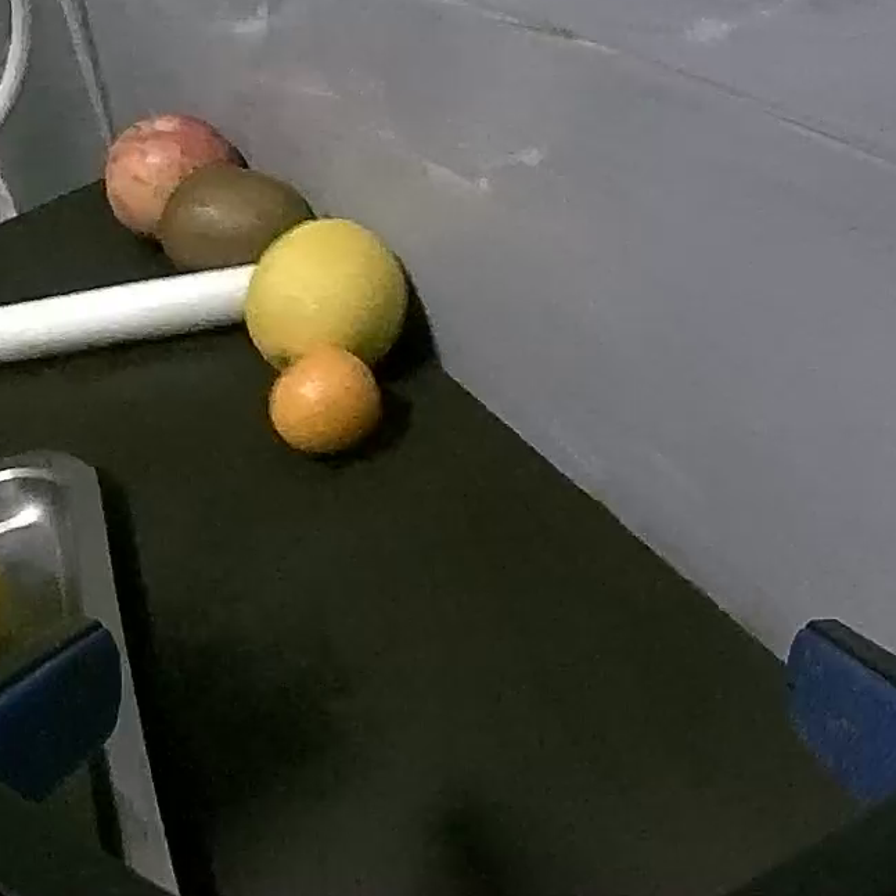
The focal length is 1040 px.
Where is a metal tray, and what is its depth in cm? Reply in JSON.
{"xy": [38, 510], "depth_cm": 33.2}
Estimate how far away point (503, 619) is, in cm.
28.1
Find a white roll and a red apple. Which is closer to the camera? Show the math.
White roll: at (176, 303), depth ≈ 39.9 cm
Red apple: at (168, 147), depth ≈ 45.1 cm
Depths: 39.9 < 45.1
Answer: white roll
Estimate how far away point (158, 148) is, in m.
0.45
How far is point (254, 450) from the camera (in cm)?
35.2
